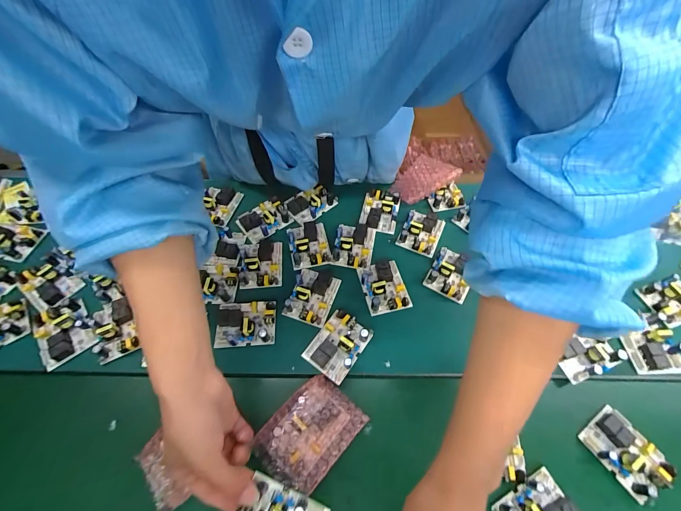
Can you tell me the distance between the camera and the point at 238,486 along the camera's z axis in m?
0.272

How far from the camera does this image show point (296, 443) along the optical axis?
362mm

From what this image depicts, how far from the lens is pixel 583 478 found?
37.1 centimetres

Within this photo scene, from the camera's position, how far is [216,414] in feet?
0.939

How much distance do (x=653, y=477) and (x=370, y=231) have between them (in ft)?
1.485

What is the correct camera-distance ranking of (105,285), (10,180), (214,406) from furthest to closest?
(10,180) > (105,285) > (214,406)

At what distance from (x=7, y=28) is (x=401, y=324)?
47.7 centimetres

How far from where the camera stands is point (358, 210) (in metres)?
0.552

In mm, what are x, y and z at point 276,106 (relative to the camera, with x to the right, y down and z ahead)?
(-67, -155, 325)

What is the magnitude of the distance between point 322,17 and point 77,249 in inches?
10.22

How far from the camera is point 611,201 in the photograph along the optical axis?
17.9 cm

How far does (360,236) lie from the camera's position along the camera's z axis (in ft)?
1.675

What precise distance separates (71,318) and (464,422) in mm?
508

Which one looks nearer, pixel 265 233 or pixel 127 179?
pixel 127 179

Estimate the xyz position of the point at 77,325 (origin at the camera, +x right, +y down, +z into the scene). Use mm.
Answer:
(-356, 94, 422)

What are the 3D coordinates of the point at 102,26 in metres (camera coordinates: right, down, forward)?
(-0.140, -0.134, 0.183)

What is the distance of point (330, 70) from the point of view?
0.222m

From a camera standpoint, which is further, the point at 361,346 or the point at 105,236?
the point at 361,346

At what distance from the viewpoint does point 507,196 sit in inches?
9.16

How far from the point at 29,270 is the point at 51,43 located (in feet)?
1.526

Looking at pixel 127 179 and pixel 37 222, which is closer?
pixel 127 179

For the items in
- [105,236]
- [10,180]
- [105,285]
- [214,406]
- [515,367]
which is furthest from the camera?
[10,180]

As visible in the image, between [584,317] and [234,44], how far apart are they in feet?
1.000
